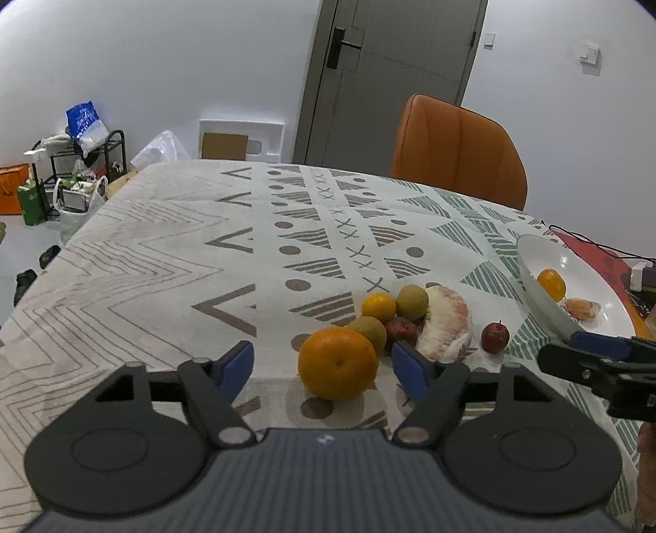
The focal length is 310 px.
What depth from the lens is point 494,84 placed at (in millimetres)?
1151

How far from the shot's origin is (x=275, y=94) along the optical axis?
4.459 feet

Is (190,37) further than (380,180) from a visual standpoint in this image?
Yes

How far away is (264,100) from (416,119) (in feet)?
3.462

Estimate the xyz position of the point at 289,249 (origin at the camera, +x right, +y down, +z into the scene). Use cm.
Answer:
(-3.0, -2.1, 26.1)

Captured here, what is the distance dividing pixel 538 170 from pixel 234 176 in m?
1.192

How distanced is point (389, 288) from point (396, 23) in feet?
5.318

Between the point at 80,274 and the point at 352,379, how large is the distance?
0.726 ft

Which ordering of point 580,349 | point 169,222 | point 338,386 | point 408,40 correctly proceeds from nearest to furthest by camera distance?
point 338,386, point 580,349, point 169,222, point 408,40

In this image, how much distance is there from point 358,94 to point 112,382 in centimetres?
166.4

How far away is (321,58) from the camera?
1259 millimetres

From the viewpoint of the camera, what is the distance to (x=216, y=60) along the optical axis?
118.9 centimetres

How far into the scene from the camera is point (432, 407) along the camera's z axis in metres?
0.070

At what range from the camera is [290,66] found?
1271 mm

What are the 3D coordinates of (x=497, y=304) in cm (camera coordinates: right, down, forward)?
(16.8, 3.0, 26.1)

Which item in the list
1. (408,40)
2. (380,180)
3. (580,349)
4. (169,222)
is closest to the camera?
(580,349)

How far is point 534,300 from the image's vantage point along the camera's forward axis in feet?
0.849

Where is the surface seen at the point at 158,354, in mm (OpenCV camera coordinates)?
(-99, 48, 158)

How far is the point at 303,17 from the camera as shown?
110.4 cm

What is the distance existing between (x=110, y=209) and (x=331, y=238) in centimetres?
24.7

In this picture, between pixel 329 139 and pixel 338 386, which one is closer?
pixel 338 386

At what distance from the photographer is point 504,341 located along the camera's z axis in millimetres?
208
